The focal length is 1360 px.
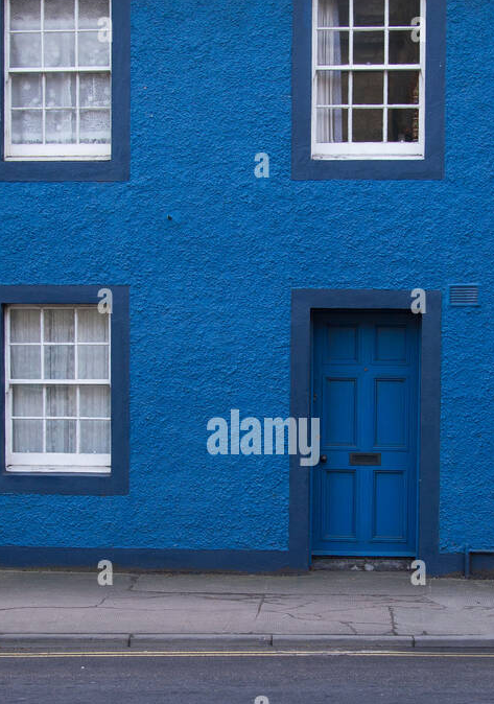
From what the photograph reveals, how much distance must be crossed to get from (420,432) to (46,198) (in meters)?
4.61

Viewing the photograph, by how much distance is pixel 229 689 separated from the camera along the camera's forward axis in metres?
9.35

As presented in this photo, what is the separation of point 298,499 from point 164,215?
3.27 m

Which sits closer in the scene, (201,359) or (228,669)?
(228,669)

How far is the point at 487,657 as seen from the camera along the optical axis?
10.6 metres

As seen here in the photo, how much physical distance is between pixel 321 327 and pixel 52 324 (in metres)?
2.88

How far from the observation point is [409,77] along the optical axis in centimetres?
1442

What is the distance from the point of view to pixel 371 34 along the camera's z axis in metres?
14.5

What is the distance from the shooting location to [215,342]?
14.3m

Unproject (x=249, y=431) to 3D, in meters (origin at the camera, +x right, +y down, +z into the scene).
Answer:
(0.02, 0.84, 14.25)

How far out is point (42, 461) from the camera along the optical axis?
14.7m

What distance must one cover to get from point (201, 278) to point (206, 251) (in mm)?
286

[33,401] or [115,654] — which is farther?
[33,401]

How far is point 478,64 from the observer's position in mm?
14157

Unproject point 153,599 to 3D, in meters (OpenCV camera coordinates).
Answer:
(-0.89, 2.34, 12.78)

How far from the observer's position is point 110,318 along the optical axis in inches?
572

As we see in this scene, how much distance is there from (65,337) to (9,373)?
0.71 meters

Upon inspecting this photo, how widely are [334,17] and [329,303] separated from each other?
2982 millimetres

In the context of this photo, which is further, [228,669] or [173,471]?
[173,471]

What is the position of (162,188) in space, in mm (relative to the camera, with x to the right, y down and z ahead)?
(-877, -1685, 14397)

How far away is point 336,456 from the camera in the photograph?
14.4 metres
